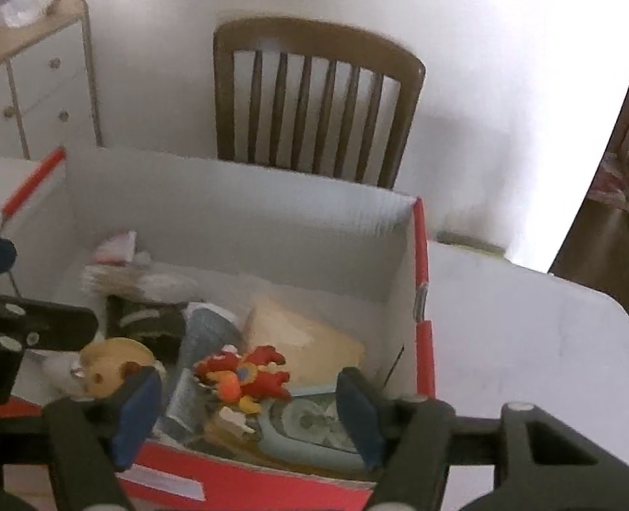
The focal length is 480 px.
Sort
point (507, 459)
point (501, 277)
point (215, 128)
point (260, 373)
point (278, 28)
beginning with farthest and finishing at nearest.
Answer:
point (215, 128) > point (278, 28) > point (501, 277) > point (260, 373) > point (507, 459)

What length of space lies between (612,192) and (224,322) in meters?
2.545

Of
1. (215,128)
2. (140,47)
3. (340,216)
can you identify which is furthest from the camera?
(215,128)

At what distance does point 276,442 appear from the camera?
228 mm

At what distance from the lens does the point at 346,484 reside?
0.180 meters

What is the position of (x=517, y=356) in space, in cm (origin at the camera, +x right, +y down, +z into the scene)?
(17.4, 8.3, 38.0)

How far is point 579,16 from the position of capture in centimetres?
83.7

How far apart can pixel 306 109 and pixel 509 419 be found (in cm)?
105.7

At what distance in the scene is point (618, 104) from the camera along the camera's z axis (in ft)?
3.092

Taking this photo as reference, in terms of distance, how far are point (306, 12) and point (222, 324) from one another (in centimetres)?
85.9

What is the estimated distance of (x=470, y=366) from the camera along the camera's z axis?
0.368 metres

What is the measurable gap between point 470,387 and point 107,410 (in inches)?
12.47

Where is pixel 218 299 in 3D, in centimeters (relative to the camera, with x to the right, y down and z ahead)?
(-7.7, 3.5, 38.4)

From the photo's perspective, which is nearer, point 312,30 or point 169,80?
point 312,30

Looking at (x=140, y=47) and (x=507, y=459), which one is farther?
(x=140, y=47)

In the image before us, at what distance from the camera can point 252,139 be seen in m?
1.131

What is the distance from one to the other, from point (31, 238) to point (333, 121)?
851mm

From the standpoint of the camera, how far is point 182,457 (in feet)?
0.593

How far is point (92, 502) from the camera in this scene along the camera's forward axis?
5.4 cm

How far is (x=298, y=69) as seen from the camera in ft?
3.362

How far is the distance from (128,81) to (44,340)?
112.4 cm

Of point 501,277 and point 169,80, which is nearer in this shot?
point 501,277

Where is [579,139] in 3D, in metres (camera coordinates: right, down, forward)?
(0.646, -0.276, 1.027)
